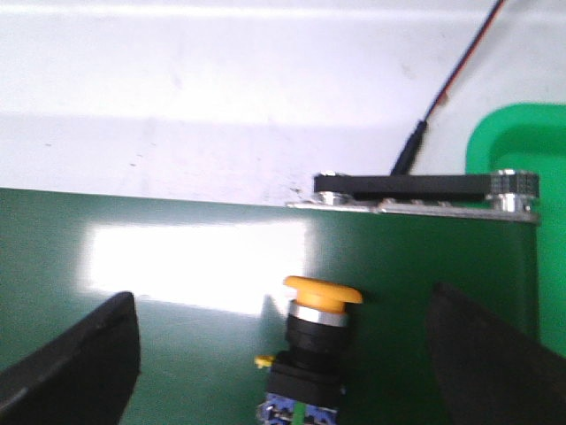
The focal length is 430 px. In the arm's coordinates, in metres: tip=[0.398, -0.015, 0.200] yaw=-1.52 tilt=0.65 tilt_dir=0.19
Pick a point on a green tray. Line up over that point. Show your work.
Green tray: at (522, 136)
Where the gripper would land: (310, 324)
Offset right in the picture ≈ 0.133 m
Offset up in the picture ≈ 0.111 m
Picture right, in the arm's axes = (cos(yaw), sin(yaw)) = (cos(-1.52), sin(-1.52)) = (0.051, -0.999)
Picture up, in the arm's axes = (-sin(yaw), cos(yaw)) = (0.999, 0.051)
Move = offset right × picture right + offset up × picture up = 0.133 × (0.051, -0.999) + 0.111 × (0.999, 0.051) = (0.118, -0.127) m
Goal = tip + move = (0.398, -0.015) + (0.118, -0.127) = (0.516, -0.142) m
Length of the move = √(0.118² + (-0.127)²) = 0.173 m
Already lined up (within 0.02 m)? 0.173 ≥ 0.02, so no
